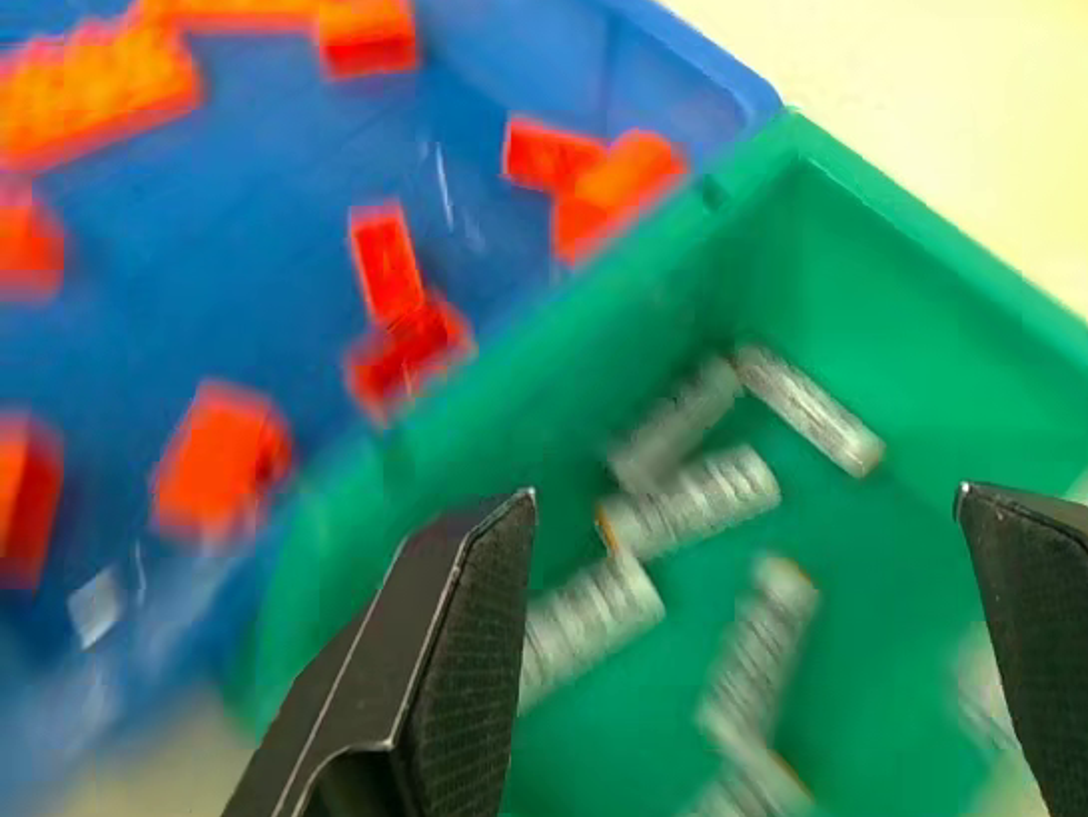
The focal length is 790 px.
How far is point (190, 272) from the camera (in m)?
0.233
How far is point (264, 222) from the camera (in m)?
0.243
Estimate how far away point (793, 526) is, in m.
0.217
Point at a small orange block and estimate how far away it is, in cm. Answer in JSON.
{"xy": [32, 482], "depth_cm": 19.0}
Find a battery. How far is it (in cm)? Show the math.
Location: (769, 380)
Edge pixels: (737, 350), (875, 465)
Size in pixels = √((875 - 737)² + (465 - 350)²) = 180 px
Actual size ≈ 5.1 cm
Distance from the camera = focal length × actual size / size in pixels = 790 × 5.1 / 180 = 22.4 cm
